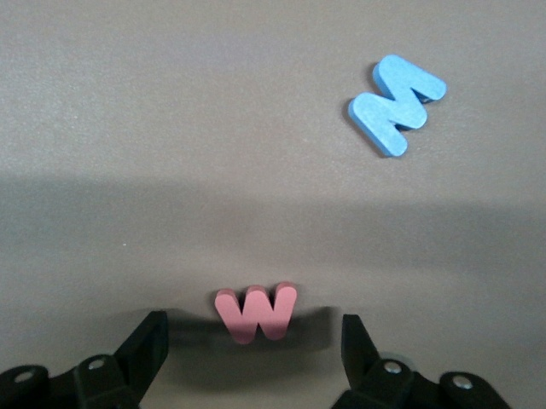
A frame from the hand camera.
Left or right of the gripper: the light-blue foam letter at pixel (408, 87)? right
